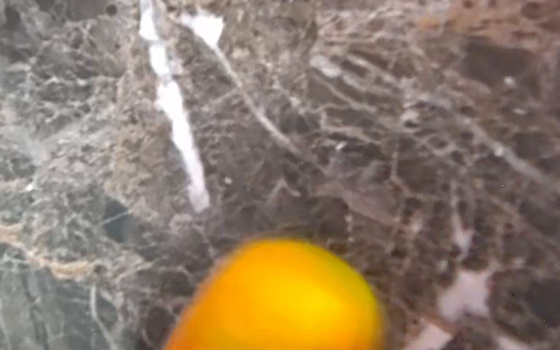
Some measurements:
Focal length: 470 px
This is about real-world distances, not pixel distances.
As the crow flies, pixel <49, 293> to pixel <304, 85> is 8.0 cm.
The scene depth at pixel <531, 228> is 10.2 cm.
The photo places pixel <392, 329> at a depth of 10.5 cm.
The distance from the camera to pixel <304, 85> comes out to 10.9 cm.
